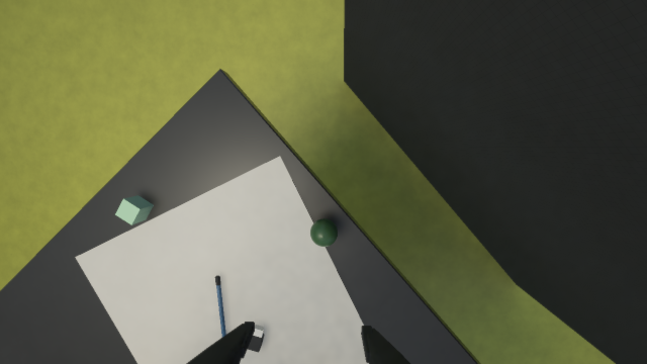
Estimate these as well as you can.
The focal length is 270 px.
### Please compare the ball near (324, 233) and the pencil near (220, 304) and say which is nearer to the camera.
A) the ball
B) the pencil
A

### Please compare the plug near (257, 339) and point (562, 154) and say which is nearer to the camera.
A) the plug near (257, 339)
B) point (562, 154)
B

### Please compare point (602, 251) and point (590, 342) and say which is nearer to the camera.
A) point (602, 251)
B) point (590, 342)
A

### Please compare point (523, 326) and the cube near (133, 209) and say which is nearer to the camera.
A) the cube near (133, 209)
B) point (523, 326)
A

